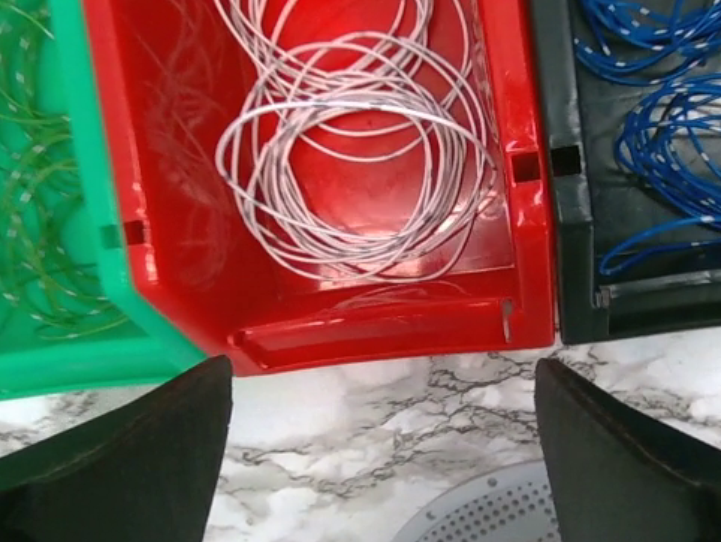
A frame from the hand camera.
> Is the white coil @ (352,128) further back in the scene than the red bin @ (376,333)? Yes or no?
Yes.
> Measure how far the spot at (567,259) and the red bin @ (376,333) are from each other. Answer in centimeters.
6.8 centimetres.
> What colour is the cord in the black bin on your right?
It is blue with white markings.
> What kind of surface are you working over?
It is a white surface with a grey marble pattern.
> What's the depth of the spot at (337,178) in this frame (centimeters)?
23.3 centimetres.
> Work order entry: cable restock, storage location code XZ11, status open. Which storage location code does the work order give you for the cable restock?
The storage location code is XZ11.
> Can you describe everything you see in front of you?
I see three open plastic bins side by side, coloured green, red and black, each holding loosely coiled cable or cord. Below them, between my two dark gripper fingers, part of a grey perforated object shows at the bottom edge.
